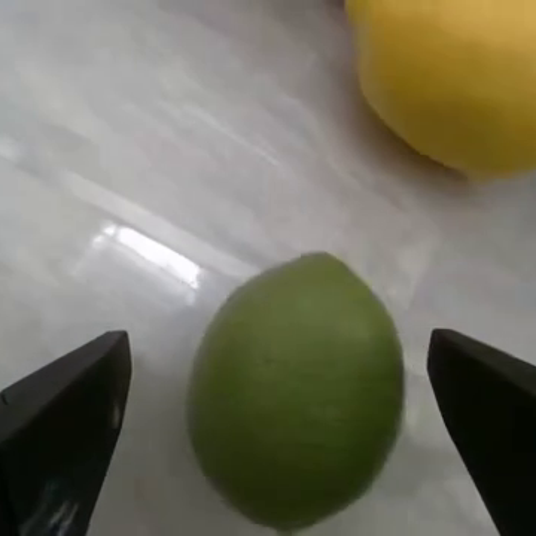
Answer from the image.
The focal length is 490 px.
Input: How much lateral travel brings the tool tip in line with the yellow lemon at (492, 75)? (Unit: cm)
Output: 5 right
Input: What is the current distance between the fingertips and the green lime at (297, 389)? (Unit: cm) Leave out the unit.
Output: 1
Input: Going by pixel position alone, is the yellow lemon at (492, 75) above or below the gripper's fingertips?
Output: above
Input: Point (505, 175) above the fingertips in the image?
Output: yes
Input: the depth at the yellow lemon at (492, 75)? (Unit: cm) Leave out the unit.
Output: 12
